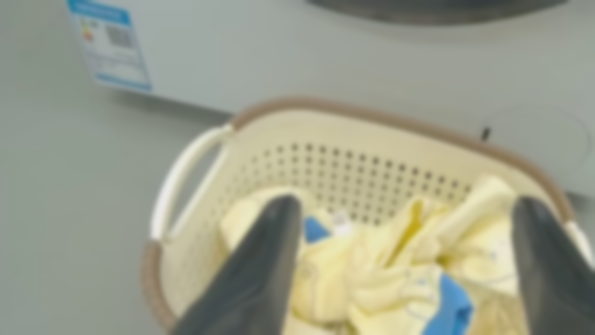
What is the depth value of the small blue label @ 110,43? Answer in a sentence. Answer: Judging by eye, the small blue label @ 110,43 is 586 millimeters from the camera.
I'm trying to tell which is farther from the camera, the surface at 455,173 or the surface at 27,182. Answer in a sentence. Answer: Looking at the surface at 455,173 and the surface at 27,182, the one further back is the surface at 27,182.
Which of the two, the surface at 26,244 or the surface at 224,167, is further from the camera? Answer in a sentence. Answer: Comparing how far the surface at 26,244 and the surface at 224,167 are from the camera, the farther is the surface at 26,244.
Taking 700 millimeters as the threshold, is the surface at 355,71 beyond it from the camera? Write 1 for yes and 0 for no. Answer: 0
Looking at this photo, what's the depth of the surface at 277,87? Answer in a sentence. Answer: The estimated depth of the surface at 277,87 from the camera is 562 millimeters.
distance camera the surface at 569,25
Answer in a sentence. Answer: The distance from the camera to the surface at 569,25 is 398 millimeters.
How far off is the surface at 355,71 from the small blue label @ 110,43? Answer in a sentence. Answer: Measured in 3D, the distance from the small blue label @ 110,43 to the surface at 355,71 is 251 millimeters.
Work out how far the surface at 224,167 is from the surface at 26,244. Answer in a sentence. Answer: Taking depth into account, the surface at 224,167 and the surface at 26,244 are 226 millimeters apart.
